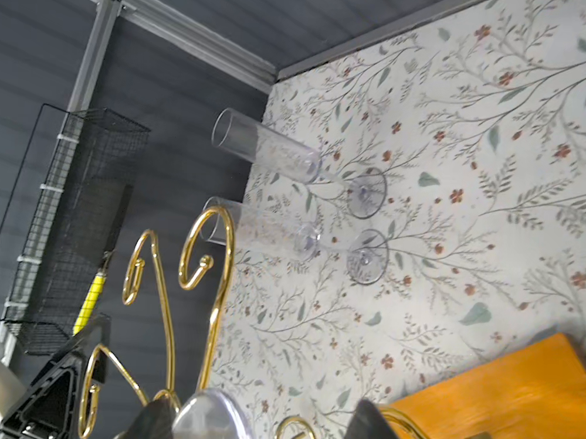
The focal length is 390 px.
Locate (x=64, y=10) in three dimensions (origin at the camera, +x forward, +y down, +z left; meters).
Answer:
(0.683, -0.366, 0.427)

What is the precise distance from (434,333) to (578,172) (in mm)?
204

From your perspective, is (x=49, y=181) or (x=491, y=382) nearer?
(x=491, y=382)

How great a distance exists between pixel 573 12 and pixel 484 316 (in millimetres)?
301

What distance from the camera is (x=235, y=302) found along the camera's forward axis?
800mm

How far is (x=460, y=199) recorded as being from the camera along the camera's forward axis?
1.531 feet

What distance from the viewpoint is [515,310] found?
1.304 feet

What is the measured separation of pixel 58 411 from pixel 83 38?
628mm

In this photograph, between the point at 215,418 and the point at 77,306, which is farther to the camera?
the point at 77,306

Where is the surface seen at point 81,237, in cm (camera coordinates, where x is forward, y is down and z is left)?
(67.2, 2.8, 37.6)

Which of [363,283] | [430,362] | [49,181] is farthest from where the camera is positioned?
[49,181]

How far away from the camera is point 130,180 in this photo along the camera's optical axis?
759 millimetres

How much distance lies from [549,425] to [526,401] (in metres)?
0.021

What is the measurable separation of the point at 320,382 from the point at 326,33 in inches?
22.35

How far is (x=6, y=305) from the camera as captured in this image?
0.651m

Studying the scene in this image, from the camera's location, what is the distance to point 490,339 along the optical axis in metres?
0.409

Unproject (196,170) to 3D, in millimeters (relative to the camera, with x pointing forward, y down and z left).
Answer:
(861, -104, 219)

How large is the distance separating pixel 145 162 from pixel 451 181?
1.929 feet

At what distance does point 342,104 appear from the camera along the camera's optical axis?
26.55 inches

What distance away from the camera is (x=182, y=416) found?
136mm

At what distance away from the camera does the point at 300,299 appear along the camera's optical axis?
0.647 meters

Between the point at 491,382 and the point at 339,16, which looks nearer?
the point at 491,382

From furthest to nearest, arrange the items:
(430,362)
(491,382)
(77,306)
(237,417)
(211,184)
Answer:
1. (211,184)
2. (77,306)
3. (430,362)
4. (491,382)
5. (237,417)
